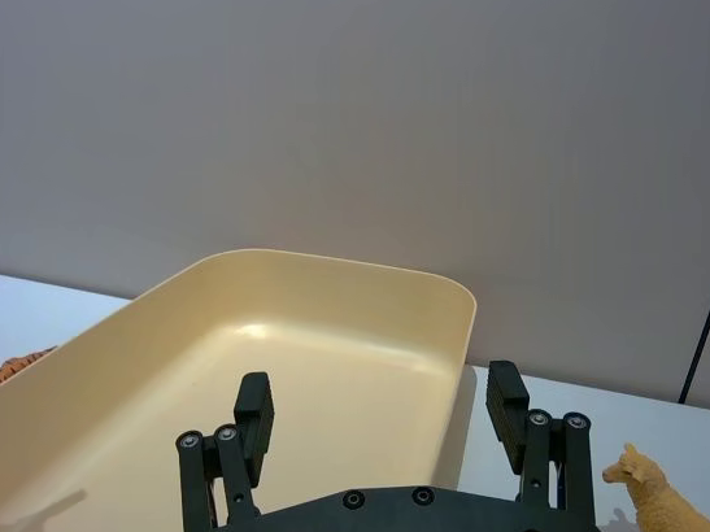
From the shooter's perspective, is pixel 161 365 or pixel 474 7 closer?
pixel 474 7

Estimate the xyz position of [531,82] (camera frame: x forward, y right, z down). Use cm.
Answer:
(33.1, 11.5, -12.0)

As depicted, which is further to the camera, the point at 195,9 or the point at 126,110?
the point at 126,110

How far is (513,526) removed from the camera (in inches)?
4.11

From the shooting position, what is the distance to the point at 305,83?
386 millimetres

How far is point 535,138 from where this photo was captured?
0.345 m

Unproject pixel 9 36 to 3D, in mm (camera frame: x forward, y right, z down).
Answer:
(462, -307, -204)

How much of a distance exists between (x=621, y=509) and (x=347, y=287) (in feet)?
0.839

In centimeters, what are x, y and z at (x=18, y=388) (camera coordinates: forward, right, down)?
(30.4, -19.9, 7.3)

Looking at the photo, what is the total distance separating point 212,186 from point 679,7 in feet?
1.197

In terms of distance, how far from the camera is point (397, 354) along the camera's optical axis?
0.439 m

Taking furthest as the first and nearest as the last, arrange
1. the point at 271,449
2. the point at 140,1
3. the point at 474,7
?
the point at 140,1, the point at 271,449, the point at 474,7

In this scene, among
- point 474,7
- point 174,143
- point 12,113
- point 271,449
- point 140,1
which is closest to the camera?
point 474,7

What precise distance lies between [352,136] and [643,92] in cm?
19.8

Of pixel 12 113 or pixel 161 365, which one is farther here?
pixel 12 113

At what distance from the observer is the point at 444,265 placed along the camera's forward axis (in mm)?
412

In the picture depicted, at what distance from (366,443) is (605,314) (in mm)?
203

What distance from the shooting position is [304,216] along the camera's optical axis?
0.439 m

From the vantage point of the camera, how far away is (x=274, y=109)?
0.405m

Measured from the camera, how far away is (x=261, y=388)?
16.5 cm

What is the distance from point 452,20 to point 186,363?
1.083ft

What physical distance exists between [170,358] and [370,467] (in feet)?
0.610

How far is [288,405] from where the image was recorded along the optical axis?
39.6 centimetres
